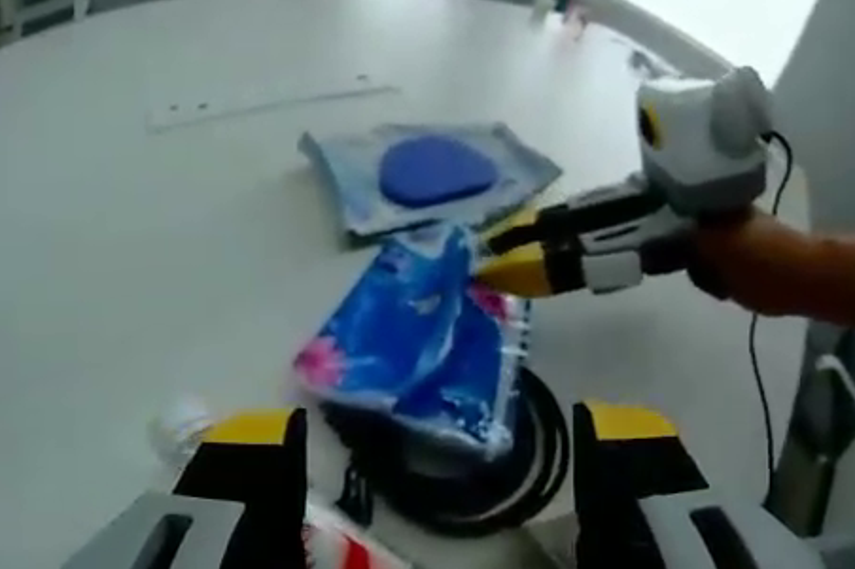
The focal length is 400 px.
In a camera coordinate system whose z axis points into the scene, would the blue disc sit at a higher z than the blue-and-pink floral plastic packet @ (422,344)?
Yes
If an editor dragged the two together until they overlapped, respecting occlusion by depth, which of the blue disc or the blue-and-pink floral plastic packet @ (422,344) would stay fully visible?
The blue-and-pink floral plastic packet
If the photo is cropped starting at the upper edge, would the blue disc be removed before the blue-and-pink floral plastic packet @ (422,344)?
Yes
Suppose the image is mirrored top-to-bottom; is the blue disc then positioned higher in it than the blue-and-pink floral plastic packet @ (422,344)?
No
